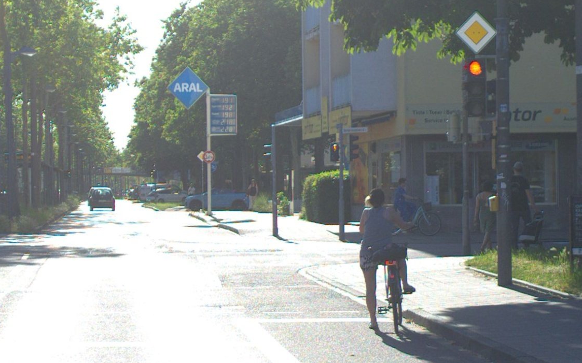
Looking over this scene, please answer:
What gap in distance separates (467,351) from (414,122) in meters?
39.4

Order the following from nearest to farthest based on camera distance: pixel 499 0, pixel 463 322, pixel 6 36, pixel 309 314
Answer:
pixel 463 322
pixel 309 314
pixel 499 0
pixel 6 36

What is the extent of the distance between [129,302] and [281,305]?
2069 millimetres

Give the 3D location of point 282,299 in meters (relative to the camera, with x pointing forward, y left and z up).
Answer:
(23.43, 0.11, -1.55)

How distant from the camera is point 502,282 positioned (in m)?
24.7

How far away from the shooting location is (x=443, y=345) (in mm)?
17541

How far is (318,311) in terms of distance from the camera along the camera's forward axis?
21696mm

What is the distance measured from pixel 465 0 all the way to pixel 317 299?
580 cm

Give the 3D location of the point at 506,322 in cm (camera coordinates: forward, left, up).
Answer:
(1866, -226, -147)

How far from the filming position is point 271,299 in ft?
77.1

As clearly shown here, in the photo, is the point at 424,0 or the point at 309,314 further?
the point at 424,0

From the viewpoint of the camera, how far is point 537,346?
635 inches

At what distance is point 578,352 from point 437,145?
40715 millimetres

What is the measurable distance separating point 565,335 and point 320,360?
263cm

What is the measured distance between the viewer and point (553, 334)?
1715 cm

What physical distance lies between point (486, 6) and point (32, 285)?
7979mm

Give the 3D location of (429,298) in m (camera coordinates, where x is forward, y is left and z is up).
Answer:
(23.00, -1.80, -1.51)

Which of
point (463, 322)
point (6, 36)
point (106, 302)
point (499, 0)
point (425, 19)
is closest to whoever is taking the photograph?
point (463, 322)

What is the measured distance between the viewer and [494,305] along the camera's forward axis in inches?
813

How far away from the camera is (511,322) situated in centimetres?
1850

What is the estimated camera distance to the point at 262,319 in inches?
797

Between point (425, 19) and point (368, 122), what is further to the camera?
point (368, 122)

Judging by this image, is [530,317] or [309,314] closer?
[530,317]
